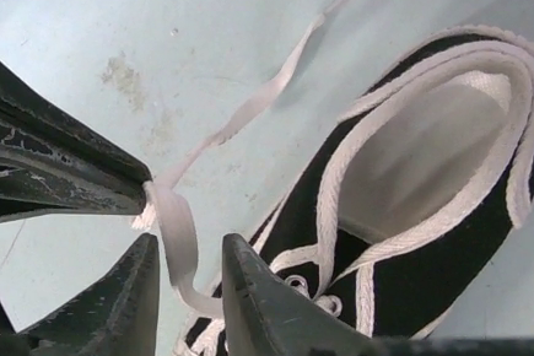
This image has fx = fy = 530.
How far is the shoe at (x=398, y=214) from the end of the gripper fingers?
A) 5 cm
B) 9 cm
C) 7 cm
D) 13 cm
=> B
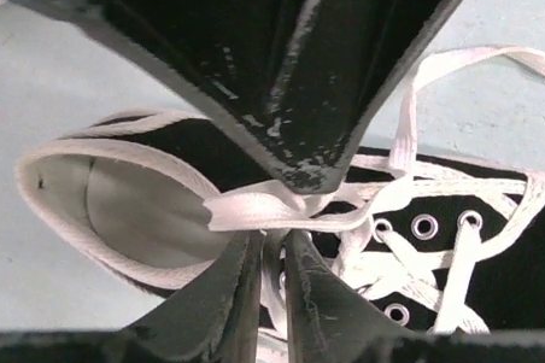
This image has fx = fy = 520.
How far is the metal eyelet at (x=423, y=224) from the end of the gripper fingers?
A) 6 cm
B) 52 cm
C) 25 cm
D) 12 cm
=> A
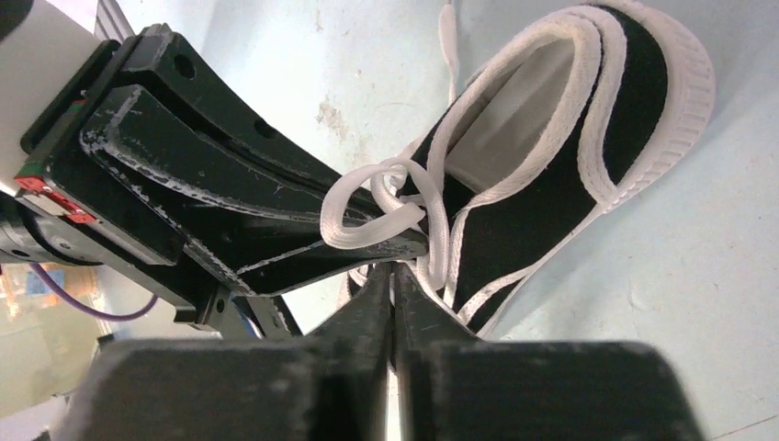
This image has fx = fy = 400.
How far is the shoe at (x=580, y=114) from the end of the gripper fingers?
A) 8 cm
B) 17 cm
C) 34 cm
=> A
